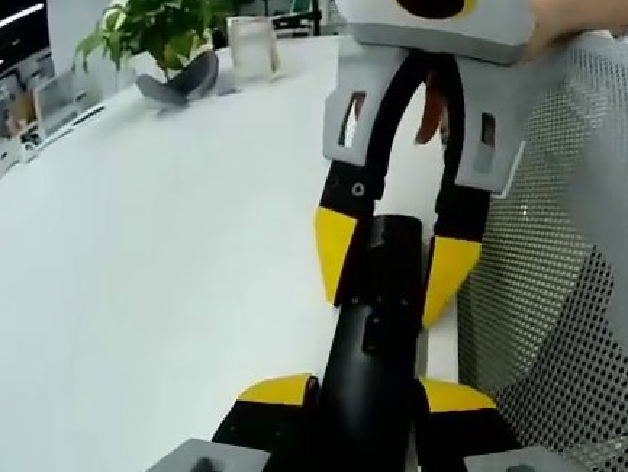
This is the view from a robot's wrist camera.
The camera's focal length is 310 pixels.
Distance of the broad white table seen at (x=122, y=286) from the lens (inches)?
7.4 in
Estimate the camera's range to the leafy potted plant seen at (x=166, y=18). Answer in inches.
17.1 in
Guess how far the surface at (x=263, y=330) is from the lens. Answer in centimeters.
15.5 cm
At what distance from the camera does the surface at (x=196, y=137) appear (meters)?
0.369 m
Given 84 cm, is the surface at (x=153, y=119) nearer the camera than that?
yes
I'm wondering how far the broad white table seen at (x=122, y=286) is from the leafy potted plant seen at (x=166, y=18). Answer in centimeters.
53.6 cm
